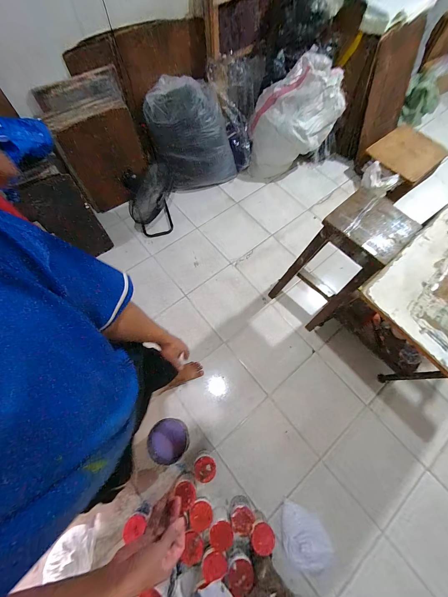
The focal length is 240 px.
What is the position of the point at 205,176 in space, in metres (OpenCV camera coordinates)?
(-0.151, -0.987, 1.939)

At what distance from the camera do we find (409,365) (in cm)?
130.0

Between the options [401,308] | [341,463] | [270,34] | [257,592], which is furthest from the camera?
[270,34]

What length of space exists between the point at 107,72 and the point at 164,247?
1.022m

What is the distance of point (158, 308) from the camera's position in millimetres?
1522

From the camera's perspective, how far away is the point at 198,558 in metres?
1.033

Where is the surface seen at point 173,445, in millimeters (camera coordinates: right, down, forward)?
(-237, 695, 1126)

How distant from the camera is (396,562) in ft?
4.624

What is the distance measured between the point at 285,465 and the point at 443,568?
1016mm

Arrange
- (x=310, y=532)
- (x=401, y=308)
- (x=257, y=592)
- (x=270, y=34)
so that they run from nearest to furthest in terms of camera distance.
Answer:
1. (x=401, y=308)
2. (x=257, y=592)
3. (x=310, y=532)
4. (x=270, y=34)

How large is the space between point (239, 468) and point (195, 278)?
1167mm

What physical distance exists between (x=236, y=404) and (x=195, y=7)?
246.8cm

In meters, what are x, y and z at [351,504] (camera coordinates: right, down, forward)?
(0.669, 1.083, 1.254)

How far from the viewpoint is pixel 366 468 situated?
1.289 metres

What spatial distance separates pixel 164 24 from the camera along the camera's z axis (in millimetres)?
1512

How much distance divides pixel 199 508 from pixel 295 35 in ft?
9.800

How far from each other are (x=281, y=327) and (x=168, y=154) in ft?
4.912

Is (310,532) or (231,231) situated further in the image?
(231,231)

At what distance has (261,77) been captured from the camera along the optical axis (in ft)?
6.266

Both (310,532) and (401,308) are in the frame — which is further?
(310,532)

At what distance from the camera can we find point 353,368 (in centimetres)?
150.6

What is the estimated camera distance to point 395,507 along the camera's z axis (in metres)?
1.236

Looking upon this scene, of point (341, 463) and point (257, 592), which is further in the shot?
point (341, 463)
